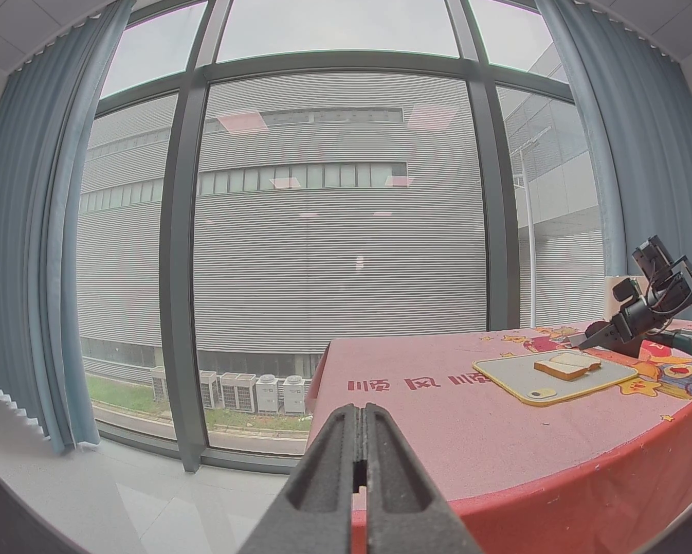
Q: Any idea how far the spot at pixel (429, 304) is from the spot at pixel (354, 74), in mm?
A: Looks like 1202 millimeters.
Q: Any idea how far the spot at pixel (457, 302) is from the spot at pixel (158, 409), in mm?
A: Looks like 1588 millimeters.
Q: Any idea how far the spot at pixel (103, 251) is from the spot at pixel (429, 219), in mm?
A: Looks like 1686 millimeters.
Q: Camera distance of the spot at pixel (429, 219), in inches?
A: I'd estimate 46.2 inches.
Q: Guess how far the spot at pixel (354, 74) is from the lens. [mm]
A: Estimated at 1162 millimeters.
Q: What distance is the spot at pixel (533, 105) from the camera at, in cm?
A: Roughly 114.0 centimeters from the viewpoint.
